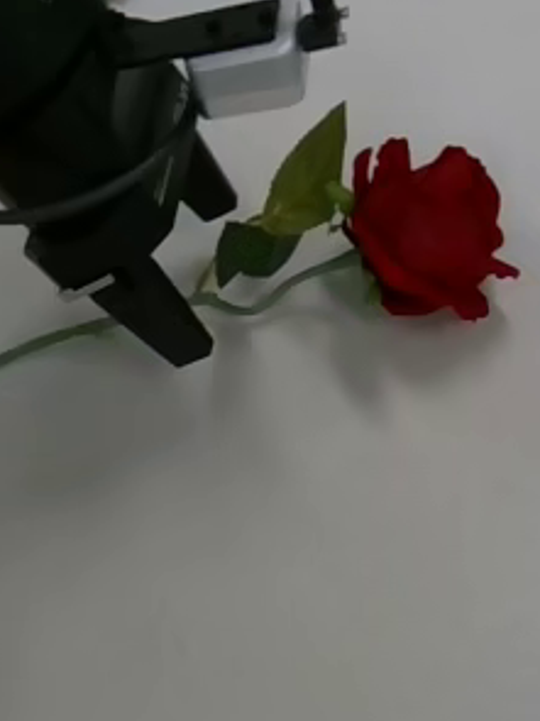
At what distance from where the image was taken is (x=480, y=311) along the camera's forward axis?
1.490ft

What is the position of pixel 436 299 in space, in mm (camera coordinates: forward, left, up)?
(443, -73, 26)

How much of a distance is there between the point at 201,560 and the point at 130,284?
4.90 inches

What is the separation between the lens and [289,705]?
0.378m

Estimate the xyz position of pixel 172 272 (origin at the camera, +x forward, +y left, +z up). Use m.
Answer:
(0.520, 0.053, 0.047)

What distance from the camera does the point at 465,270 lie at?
437 millimetres

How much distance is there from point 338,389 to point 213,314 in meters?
0.081

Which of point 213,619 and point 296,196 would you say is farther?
point 296,196

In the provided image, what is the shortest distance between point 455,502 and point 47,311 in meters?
0.238

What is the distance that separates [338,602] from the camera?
40.1 cm

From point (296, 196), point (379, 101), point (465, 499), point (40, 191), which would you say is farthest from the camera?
point (379, 101)

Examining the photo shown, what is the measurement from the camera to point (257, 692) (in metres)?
0.382

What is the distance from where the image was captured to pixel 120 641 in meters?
0.402

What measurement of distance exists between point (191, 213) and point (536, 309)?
0.191 metres

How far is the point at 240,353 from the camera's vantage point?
0.483 m

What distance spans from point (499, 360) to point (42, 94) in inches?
9.35

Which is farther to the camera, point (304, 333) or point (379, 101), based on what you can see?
point (379, 101)

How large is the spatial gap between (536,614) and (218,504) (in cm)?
14.2

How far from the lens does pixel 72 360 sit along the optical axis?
495 millimetres

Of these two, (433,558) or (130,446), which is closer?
(433,558)

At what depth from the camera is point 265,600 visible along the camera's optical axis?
405mm

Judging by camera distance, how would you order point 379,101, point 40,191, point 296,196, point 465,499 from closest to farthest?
point 40,191, point 465,499, point 296,196, point 379,101

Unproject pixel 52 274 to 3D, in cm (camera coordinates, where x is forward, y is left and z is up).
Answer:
(39.6, 9.0, 3.5)
